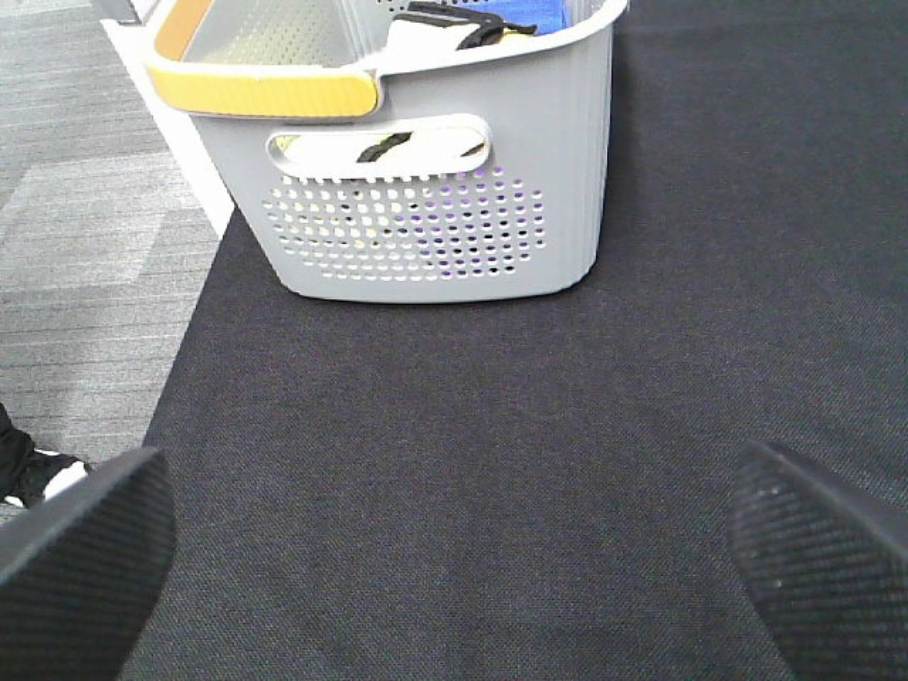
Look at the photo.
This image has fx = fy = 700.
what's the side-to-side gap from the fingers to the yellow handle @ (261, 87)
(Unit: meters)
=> Left by 0.088 meters
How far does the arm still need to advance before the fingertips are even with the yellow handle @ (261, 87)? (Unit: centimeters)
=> 25.8 centimeters
